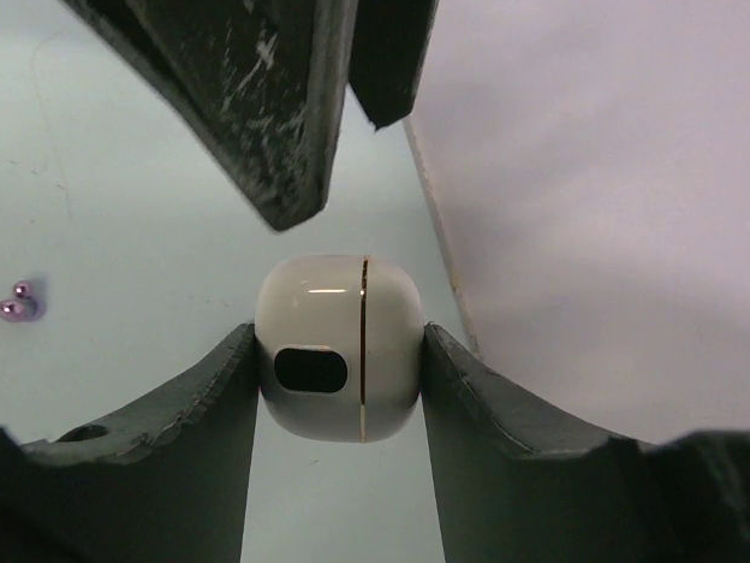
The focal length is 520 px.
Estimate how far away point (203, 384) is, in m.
0.097
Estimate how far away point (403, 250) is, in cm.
58.7
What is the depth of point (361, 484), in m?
0.471
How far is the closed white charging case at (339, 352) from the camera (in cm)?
14.3
